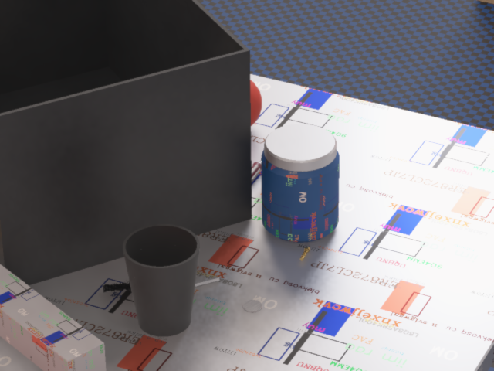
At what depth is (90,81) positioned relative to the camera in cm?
252.2

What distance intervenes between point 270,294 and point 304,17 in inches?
87.99

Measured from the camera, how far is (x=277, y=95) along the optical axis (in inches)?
98.15

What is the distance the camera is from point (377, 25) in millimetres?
4283

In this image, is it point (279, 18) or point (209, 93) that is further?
point (279, 18)

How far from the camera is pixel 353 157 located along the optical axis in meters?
2.369

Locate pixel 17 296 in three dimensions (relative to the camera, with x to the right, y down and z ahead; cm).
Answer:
(-24.1, 11.6, 207.4)

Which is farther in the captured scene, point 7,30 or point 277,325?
point 7,30

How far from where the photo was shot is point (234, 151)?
220.0 cm

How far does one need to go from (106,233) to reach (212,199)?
0.131m

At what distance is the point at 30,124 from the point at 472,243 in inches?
20.48

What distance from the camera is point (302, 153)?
7.125 ft

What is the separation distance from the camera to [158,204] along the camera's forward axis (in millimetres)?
2187

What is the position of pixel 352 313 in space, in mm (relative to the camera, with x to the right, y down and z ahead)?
(112, 136, 2108)

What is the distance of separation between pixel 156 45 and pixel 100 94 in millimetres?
314

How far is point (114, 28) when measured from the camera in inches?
98.29

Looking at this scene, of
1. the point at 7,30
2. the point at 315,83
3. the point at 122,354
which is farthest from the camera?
the point at 315,83

